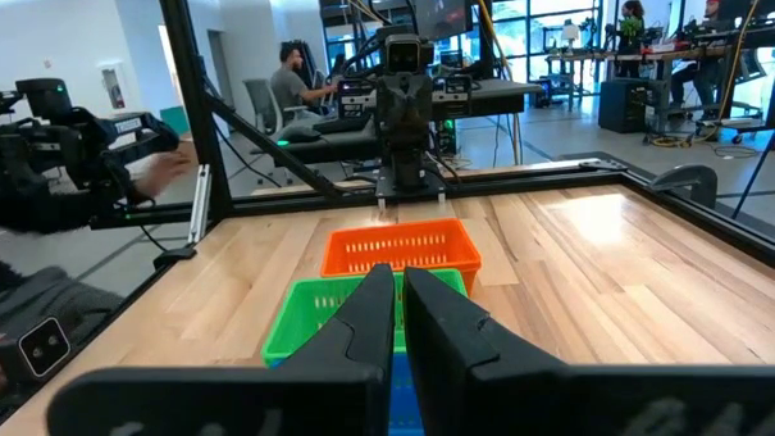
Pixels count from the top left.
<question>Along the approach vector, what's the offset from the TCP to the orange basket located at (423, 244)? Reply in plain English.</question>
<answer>13.9 inches forward.</answer>
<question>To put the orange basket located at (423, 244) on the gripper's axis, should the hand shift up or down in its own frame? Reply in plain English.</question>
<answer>Go down.</answer>
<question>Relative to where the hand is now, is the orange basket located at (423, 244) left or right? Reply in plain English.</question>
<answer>Going by the photo, right.</answer>
